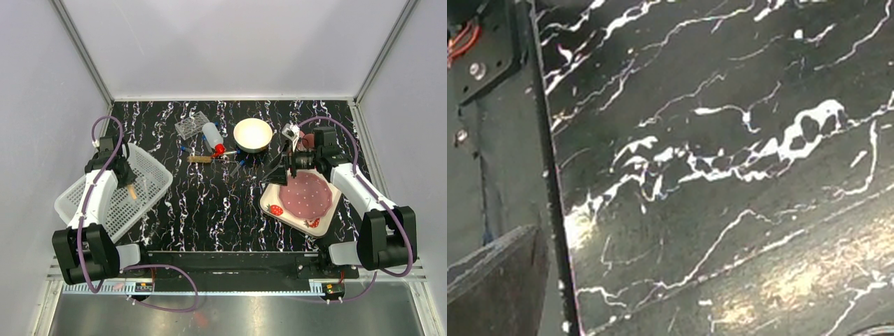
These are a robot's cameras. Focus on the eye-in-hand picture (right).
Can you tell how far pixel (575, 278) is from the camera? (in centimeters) About 42.6 centimetres.
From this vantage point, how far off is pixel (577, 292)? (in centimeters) About 42.1 centimetres.
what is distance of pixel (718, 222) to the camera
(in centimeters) About 37.2 centimetres.
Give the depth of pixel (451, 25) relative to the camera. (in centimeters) About 58.6 centimetres.
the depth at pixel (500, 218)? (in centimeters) About 48.4 centimetres.
